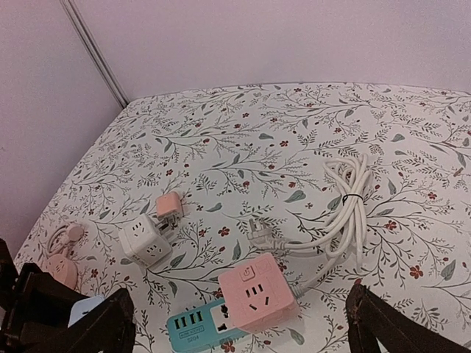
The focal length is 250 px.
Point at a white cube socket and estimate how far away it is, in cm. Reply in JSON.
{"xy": [144, 244], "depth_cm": 33.1}
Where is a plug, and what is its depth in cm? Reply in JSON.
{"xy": [260, 301], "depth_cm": 20.3}
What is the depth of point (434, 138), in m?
0.36
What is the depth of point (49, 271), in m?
0.37
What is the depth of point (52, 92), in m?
0.60
